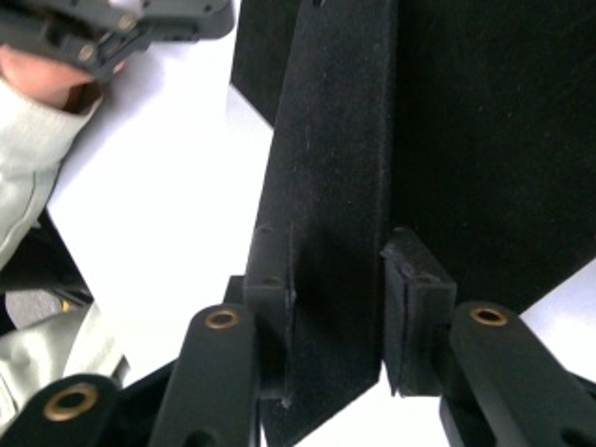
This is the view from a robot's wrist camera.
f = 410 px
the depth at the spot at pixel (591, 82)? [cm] 13.0 cm
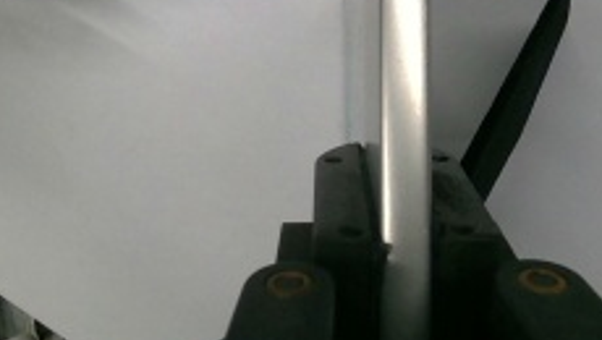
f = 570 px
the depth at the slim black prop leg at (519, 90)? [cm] 19.9 cm
